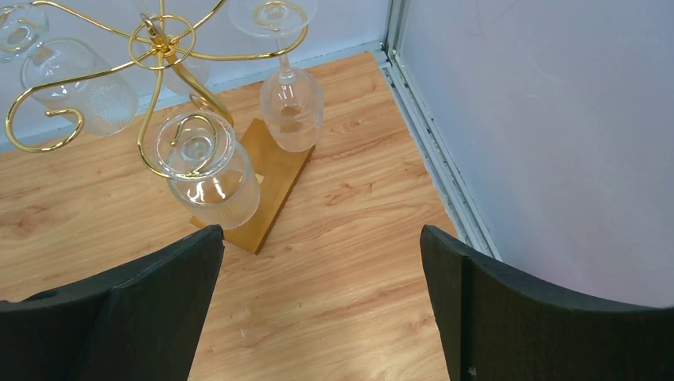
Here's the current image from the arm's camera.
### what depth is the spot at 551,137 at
Roughly 0.39 meters

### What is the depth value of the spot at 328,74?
Roughly 0.66 meters

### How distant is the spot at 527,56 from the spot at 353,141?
Roughly 0.30 meters

